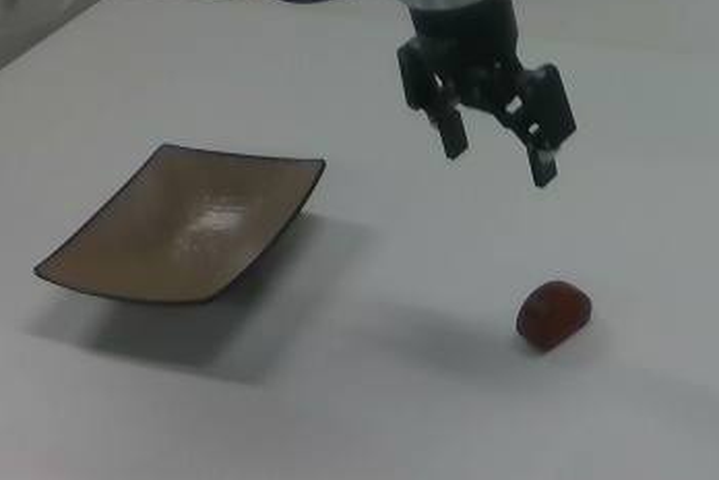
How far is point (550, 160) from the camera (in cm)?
94.7
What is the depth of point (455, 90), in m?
0.949
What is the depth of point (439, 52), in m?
0.898
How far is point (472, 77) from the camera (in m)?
0.934
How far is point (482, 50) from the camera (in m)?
0.895
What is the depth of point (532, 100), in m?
0.903
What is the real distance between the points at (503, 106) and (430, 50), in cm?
7.0
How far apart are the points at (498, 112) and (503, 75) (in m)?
0.031
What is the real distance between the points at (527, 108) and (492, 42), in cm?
6.8
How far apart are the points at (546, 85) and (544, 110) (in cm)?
1.8
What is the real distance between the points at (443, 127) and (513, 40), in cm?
11.9
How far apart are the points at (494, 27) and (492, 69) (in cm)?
3.5
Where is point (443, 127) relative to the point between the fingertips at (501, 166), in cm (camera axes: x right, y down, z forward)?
-4.6, -3.1, 0.2
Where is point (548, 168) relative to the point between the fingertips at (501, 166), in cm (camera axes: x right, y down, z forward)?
3.7, -0.1, -4.7
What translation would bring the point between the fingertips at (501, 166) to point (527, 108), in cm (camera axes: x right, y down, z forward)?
2.1, -4.6, -5.7
